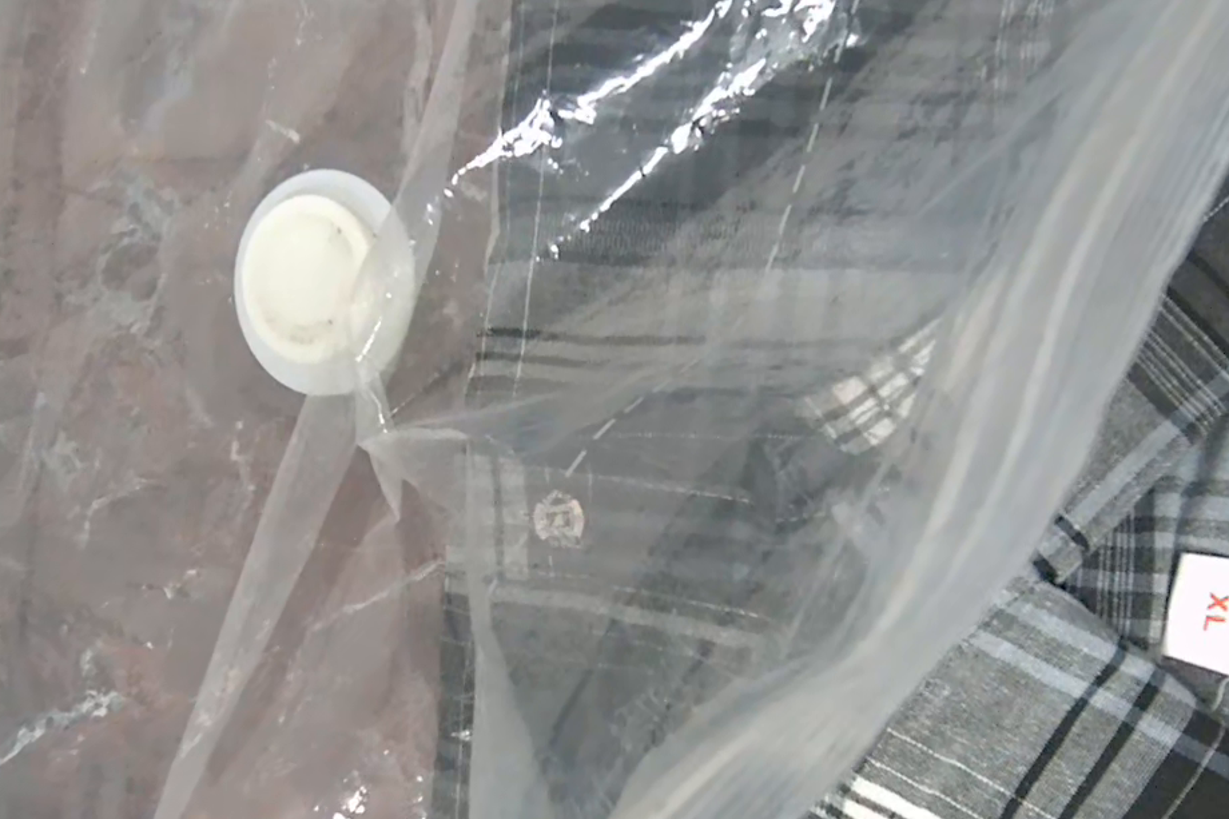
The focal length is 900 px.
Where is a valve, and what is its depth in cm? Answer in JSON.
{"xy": [323, 283], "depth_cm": 24.5}
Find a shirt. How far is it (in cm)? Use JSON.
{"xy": [1073, 810], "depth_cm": 18.0}
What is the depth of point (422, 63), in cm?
24.2
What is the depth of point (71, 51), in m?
0.274
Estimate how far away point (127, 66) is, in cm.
26.8
